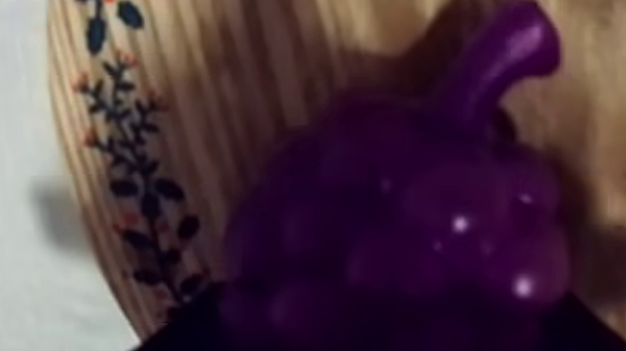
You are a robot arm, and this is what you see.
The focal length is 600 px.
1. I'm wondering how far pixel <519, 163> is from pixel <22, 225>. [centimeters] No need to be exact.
14 cm
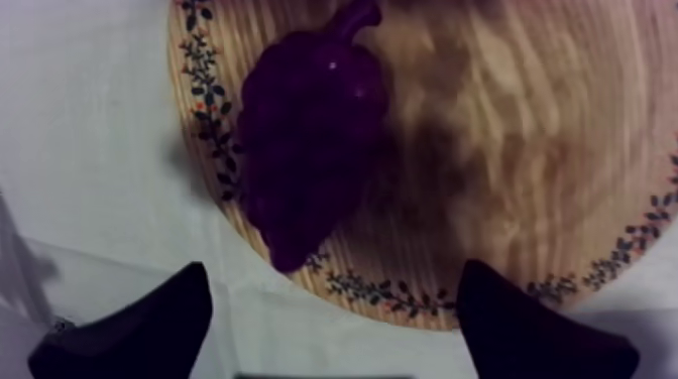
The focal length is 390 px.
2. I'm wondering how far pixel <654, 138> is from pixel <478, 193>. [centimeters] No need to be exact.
11 cm
